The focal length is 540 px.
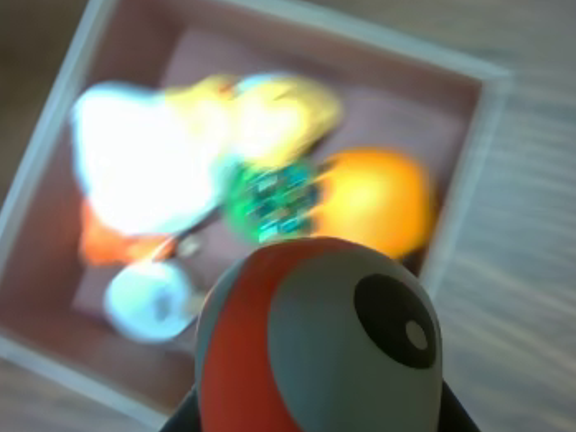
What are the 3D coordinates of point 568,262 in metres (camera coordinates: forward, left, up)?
(0.298, -0.160, -0.027)

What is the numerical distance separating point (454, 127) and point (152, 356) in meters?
0.219

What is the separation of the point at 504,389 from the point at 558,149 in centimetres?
14.2

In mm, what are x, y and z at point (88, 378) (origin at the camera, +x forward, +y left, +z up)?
(242, 86, -70)

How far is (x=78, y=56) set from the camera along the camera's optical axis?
255 mm

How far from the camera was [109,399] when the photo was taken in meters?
0.239

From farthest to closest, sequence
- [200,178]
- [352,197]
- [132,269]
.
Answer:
[132,269], [200,178], [352,197]

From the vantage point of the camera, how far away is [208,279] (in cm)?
32.9

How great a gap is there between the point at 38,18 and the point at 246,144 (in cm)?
19.0

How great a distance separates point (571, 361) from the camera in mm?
295

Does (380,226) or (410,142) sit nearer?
(380,226)

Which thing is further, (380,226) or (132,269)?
(132,269)

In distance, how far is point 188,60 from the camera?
33.6 centimetres

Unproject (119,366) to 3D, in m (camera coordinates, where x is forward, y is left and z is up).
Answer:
(0.270, 0.081, -0.073)

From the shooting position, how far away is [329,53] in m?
0.276

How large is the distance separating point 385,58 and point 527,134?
0.114m

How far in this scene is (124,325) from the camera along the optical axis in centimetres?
33.0

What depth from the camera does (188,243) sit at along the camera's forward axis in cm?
33.1

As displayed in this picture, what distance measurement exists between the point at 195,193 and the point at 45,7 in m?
0.189

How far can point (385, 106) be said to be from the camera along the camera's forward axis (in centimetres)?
31.6

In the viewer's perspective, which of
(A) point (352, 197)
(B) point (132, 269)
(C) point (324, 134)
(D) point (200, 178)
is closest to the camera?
(A) point (352, 197)

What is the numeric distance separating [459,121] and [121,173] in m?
0.191
